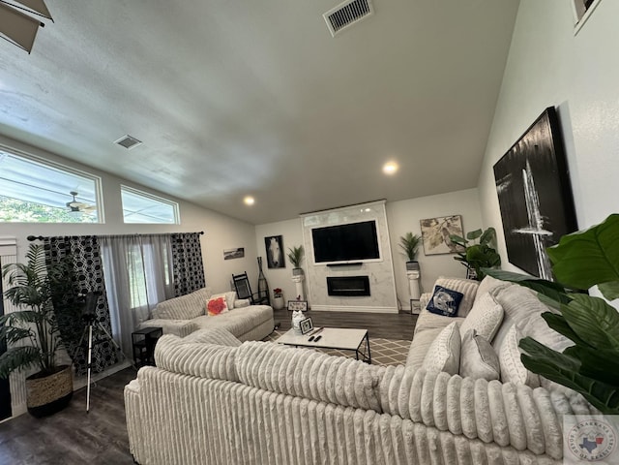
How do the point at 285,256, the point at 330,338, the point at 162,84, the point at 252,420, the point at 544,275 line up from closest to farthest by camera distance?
the point at 252,420
the point at 544,275
the point at 162,84
the point at 330,338
the point at 285,256

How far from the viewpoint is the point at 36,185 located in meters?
3.32

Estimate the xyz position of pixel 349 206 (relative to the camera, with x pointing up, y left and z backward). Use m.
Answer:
(0.55, -0.86, -5.41)

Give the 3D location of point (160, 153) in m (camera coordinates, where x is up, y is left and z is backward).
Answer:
(1.03, 1.96, -3.29)

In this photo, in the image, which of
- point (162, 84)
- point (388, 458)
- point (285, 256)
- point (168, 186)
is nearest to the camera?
point (388, 458)

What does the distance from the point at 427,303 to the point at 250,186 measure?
3.33 m

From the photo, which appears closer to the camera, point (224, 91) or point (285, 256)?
point (224, 91)

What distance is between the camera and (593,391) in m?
0.65

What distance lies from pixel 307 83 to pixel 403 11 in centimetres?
89

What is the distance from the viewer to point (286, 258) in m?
6.38

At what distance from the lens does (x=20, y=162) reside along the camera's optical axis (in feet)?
10.6

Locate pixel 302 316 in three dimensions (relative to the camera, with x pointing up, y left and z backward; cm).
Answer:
(-103, 9, -311)

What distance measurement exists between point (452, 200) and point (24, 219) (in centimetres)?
645

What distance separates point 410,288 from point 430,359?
374 centimetres

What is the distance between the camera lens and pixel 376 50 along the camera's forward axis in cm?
198

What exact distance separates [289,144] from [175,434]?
2.95 meters

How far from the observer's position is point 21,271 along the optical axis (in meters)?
2.94

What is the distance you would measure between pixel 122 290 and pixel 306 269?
3.50 metres

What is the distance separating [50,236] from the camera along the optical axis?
10.6 feet

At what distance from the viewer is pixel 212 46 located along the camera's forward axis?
6.15 ft

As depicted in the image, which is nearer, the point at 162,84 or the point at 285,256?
the point at 162,84

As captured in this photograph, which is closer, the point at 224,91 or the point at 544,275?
the point at 544,275

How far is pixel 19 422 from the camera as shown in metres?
2.59
